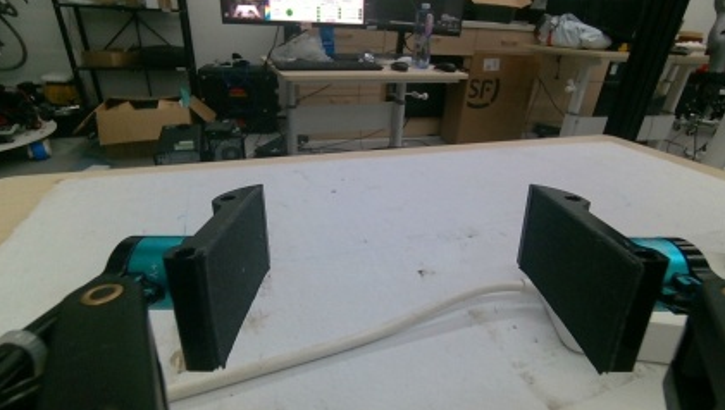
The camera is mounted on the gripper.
> Of the spot at (195, 145) and the spot at (49, 31), is the latter farther from the camera? Yes or no?
yes
> farther from camera: the spot at (362, 209) or the spot at (24, 142)?
spot at (24, 142)
> Depth ordering question: the spot at (305, 114) in front of the spot at (650, 293) relative to the camera? Yes or no?
no
> What depth would a depth sensor at the camera report for the spot at (615, 14) in feet? Digits only.
7.0
> What's the distance between the spot at (49, 31) and the spot at (615, 14) in feet? Digits only.
11.5
> Length of the straight line joining the spot at (305, 114) and the spot at (650, 293) in feet? Digits only.
6.7
